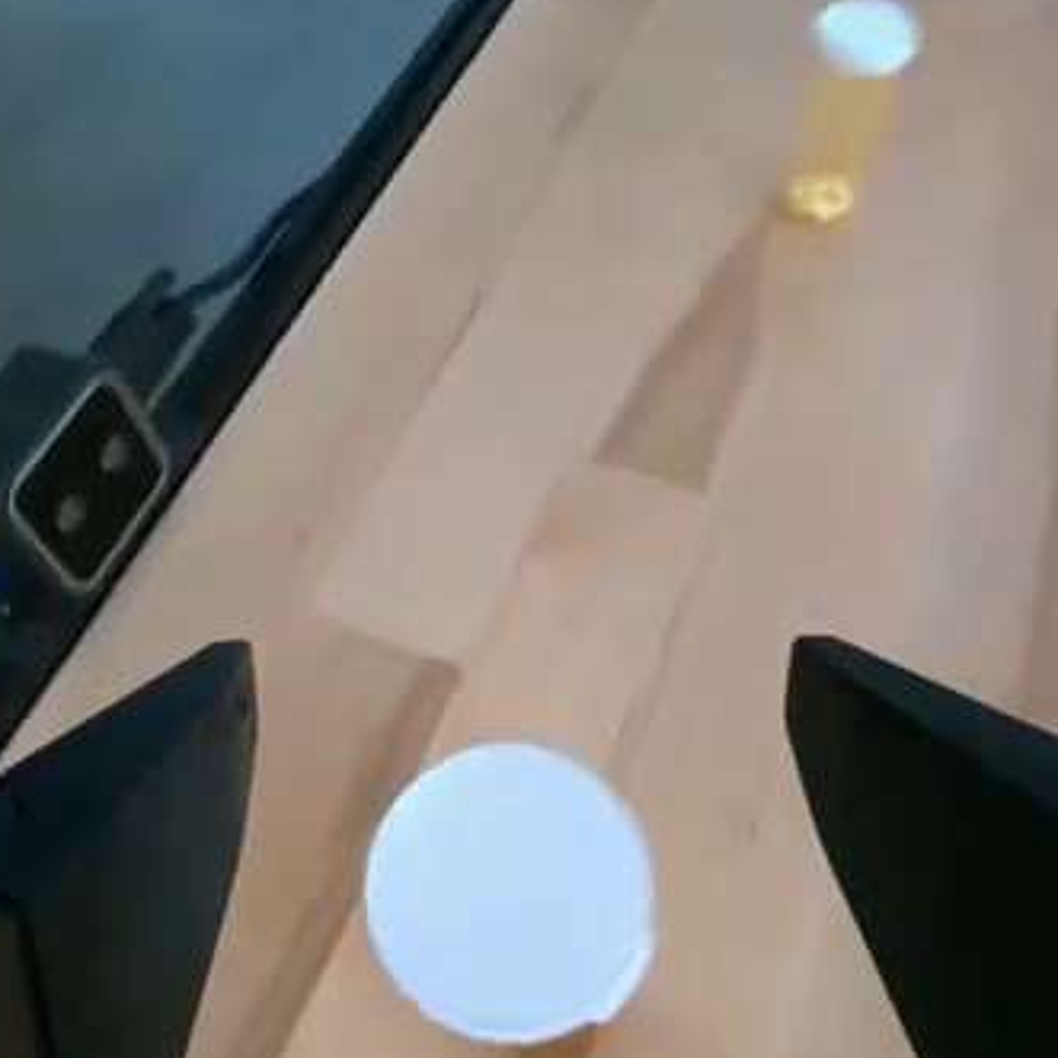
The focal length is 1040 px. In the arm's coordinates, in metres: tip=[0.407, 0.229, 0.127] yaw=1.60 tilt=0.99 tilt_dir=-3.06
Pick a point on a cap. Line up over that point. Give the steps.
Cap: at (513, 893)
Going straight down, the gripper lands at: (541, 858)
Offset right in the picture ≈ -0.004 m
Offset up in the picture ≈ -0.005 m
Picture right, in the arm's axes = (cos(yaw), sin(yaw)) = (cos(1.60), sin(1.60)) = (-0.029, 1.000)
Picture up, in the arm's axes = (-sin(yaw), cos(yaw)) = (-1.000, -0.029)
Move = offset right × picture right + offset up × picture up = -0.004 × (-0.029, 1.000) + (-0.005) × (-1.000, -0.029) = (0.005, -0.004) m
Goal = tip + move = (0.407, 0.229) + (0.005, -0.004) = (0.412, 0.225) m
Length of the move = √(0.005² + (-0.004)²) = 0.006 m
Lined up already (within 0.02 m)? 0.006 < 0.02, so yes
